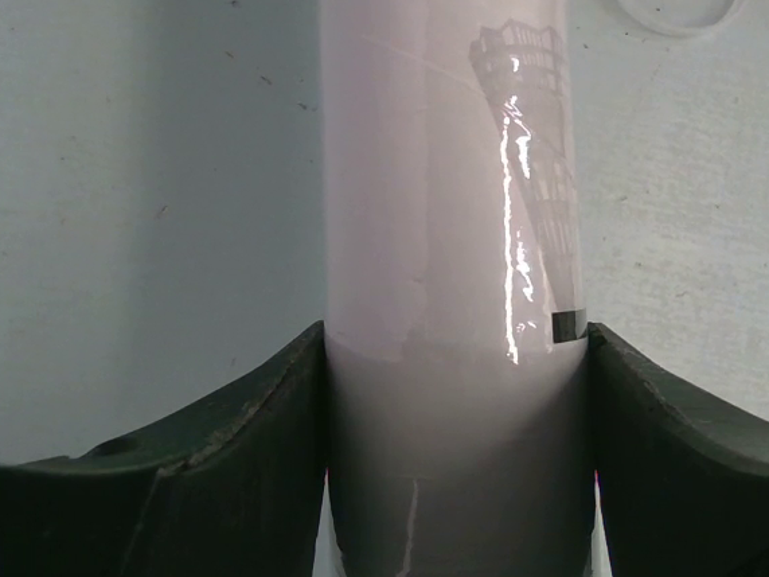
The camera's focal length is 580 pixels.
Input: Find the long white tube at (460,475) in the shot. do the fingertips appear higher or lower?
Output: higher
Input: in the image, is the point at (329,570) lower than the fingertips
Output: yes
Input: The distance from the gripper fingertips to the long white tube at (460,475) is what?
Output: 4.7 centimeters
